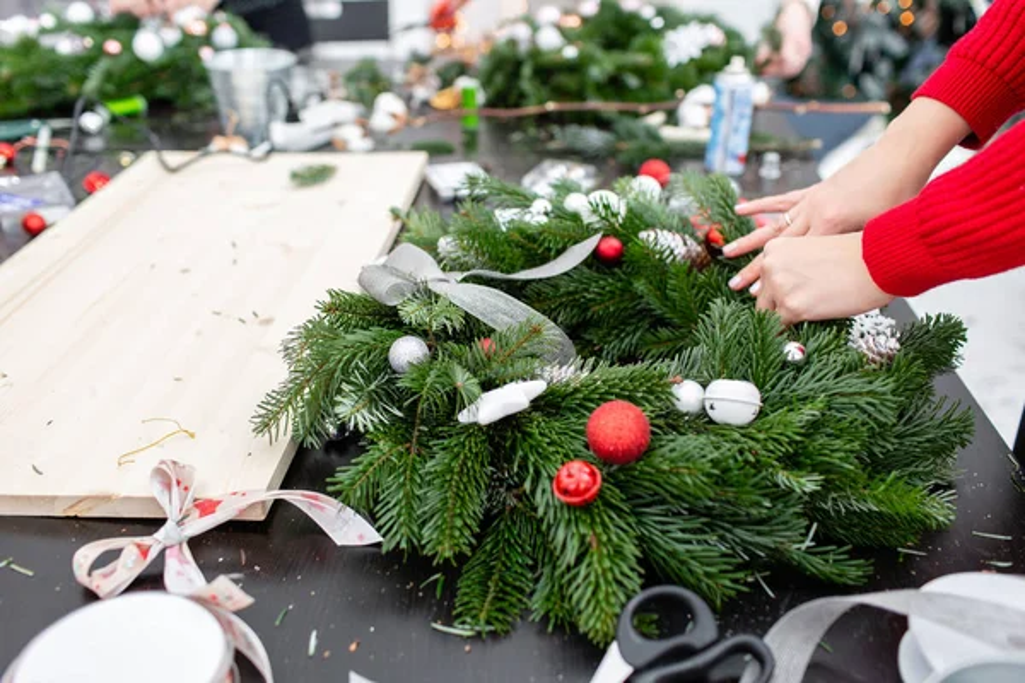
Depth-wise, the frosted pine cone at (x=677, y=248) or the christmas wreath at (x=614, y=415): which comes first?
christmas wreath
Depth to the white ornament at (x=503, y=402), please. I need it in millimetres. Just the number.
787
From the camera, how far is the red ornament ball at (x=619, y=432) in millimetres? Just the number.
750
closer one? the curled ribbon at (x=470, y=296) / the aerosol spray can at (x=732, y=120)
curled ribbon
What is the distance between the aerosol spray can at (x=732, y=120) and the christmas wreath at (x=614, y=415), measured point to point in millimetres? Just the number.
801
